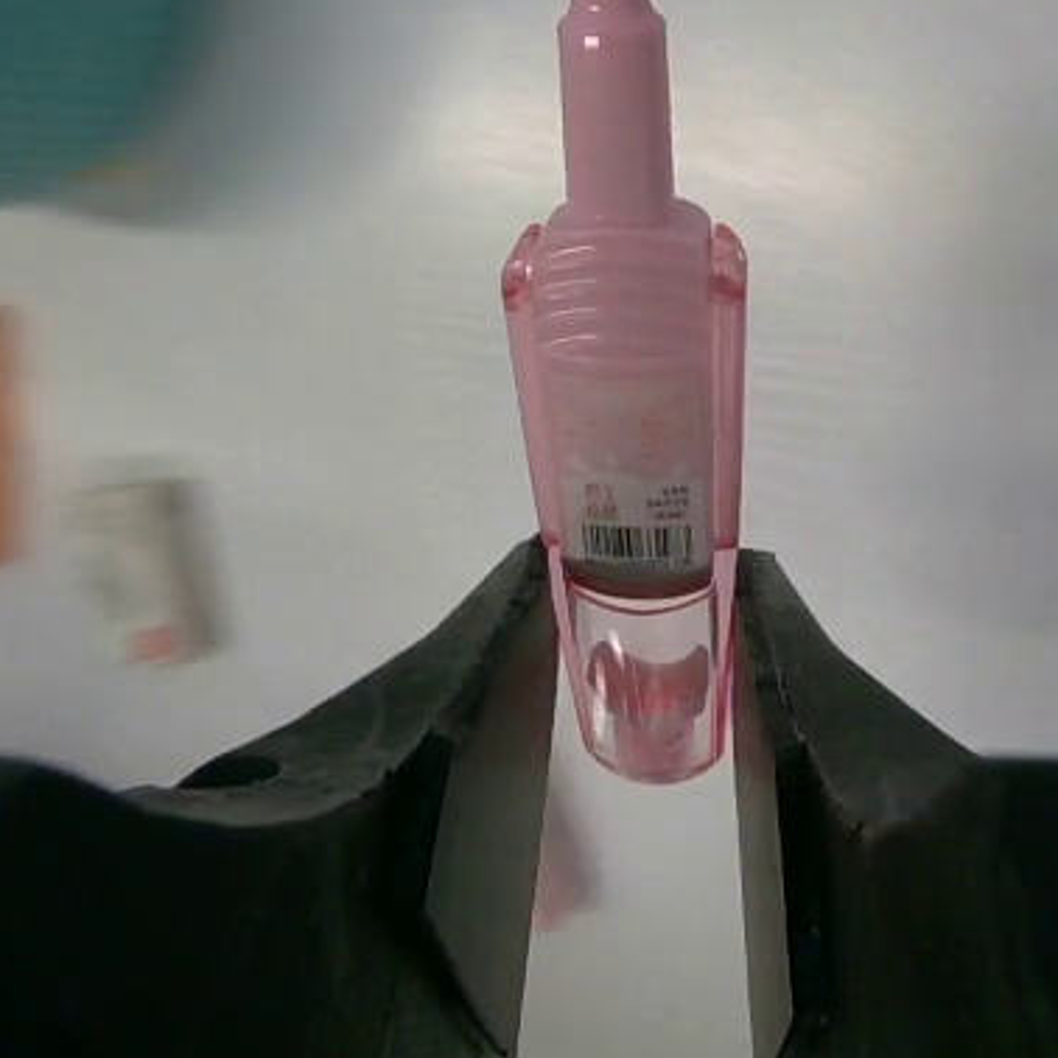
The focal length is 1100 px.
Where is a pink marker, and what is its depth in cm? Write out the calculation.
Location: (622, 292)
Edge pixels: (510, 334), (743, 334)
Size in pixels = 743 - 510 = 233 px
Actual size ≈ 2.7 cm
Depth = focal length * actual size / size in pixels = 1100 * 2.7 / 233 = 12.7 cm
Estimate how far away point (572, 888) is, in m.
0.304
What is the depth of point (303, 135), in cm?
29.6
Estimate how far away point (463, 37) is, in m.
0.274
